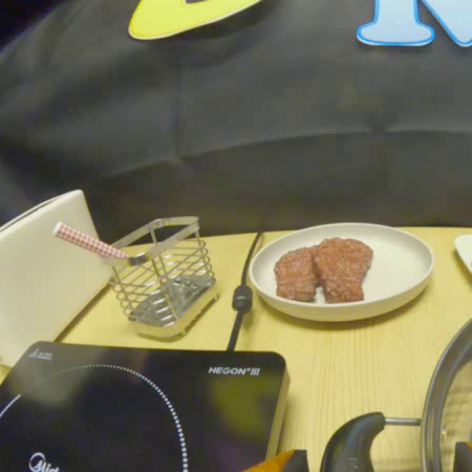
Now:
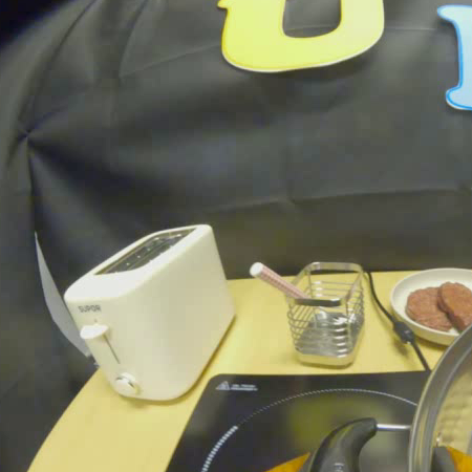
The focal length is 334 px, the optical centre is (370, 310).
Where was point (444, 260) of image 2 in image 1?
[355, 216]
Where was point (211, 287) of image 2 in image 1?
[76, 254]
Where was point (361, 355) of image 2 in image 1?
[196, 326]
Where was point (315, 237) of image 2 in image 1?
[206, 195]
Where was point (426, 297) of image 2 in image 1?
[303, 256]
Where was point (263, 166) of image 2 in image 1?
[155, 125]
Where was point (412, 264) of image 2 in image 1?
[315, 224]
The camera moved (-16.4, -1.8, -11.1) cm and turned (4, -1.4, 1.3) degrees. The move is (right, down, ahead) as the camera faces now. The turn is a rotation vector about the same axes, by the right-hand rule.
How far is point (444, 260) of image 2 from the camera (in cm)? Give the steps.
Same point in image 1: (355, 216)
Lens distortion: too large to triangulate
Depth ≈ 64.7 cm
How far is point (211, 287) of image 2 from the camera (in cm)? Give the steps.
Same point in image 1: (76, 254)
Lens distortion: too large to triangulate
Depth ≈ 44.3 cm
